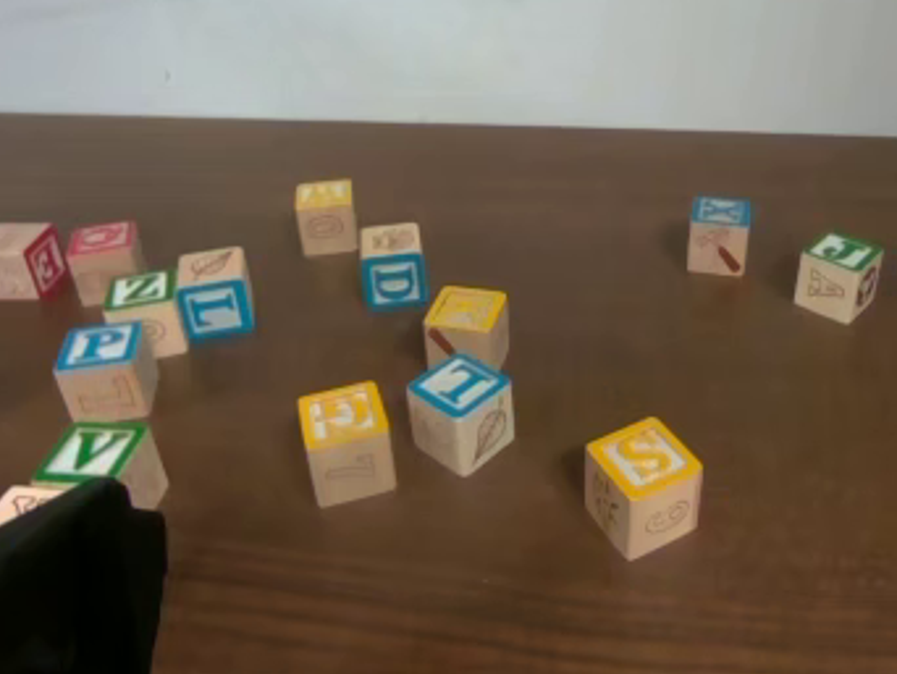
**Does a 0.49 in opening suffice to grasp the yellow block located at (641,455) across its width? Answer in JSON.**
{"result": false}

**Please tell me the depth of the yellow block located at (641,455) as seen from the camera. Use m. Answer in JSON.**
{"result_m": 0.303}

